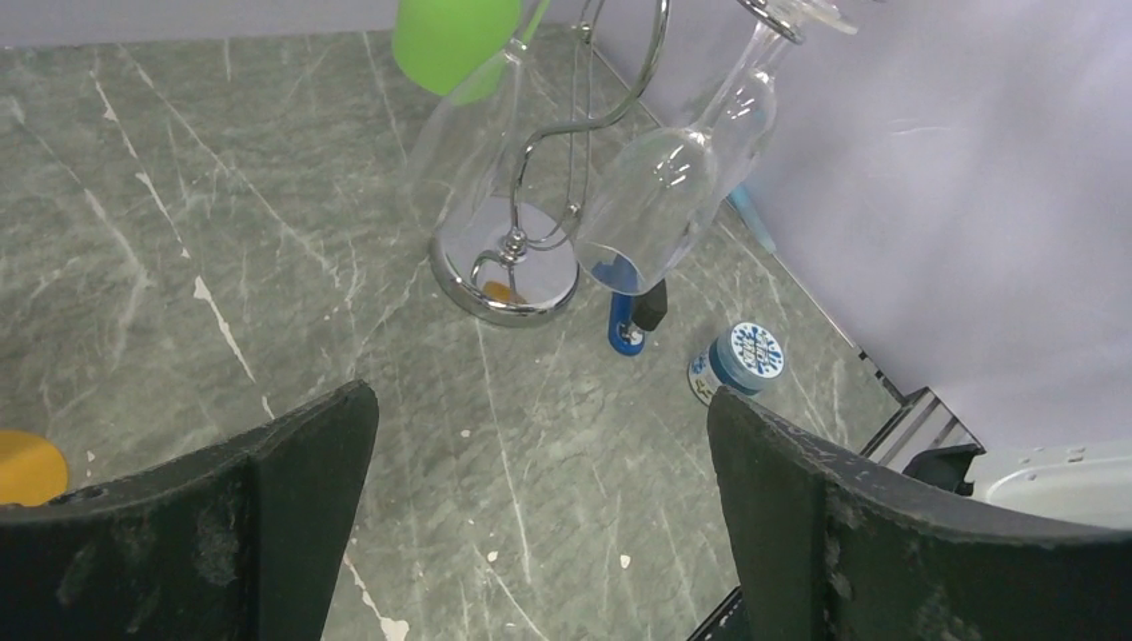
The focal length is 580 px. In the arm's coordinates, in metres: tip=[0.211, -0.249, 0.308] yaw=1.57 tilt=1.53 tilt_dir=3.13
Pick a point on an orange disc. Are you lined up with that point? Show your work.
Orange disc: at (28, 466)
Going straight down, the gripper lands at: (378, 602)
Error right in the image ≈ -0.214 m
Error up in the image ≈ 0.054 m
Image right, in the arm's axes = (cos(yaw), sin(yaw)) = (cos(1.57), sin(1.57)) = (0.001, 1.000)
Image up, in the arm's axes = (-sin(yaw), cos(yaw)) = (-1.000, 0.001)
Move = error right × image right + error up × image up = -0.214 × (0.001, 1.000) + 0.054 × (-1.000, 0.001) = (-0.054, -0.214) m
Target = tip + move = (0.211, -0.249) + (-0.054, -0.214) = (0.157, -0.463) m
Length of the move = √((-0.054)² + (-0.214)²) = 0.221 m
Lined up (within 0.02 m)? 0.221 ≥ 0.02, so no
